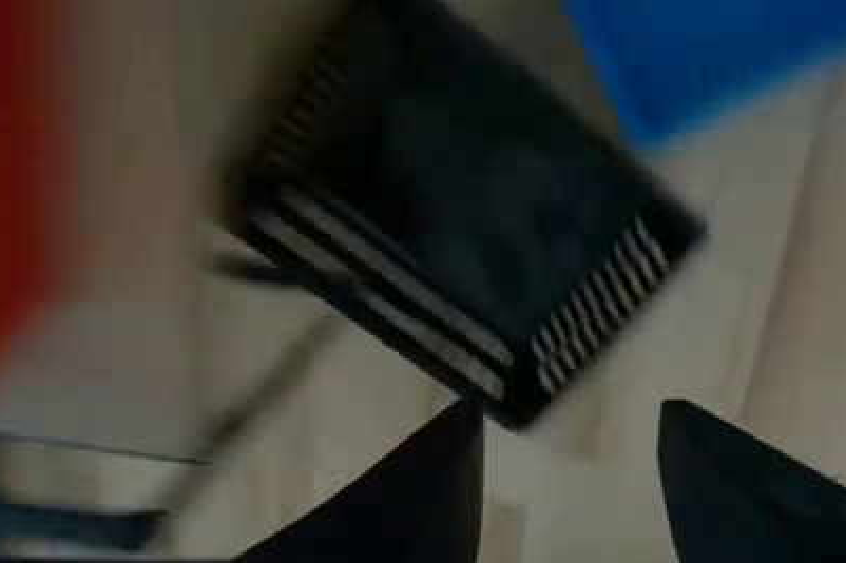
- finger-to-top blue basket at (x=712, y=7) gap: 9 inches
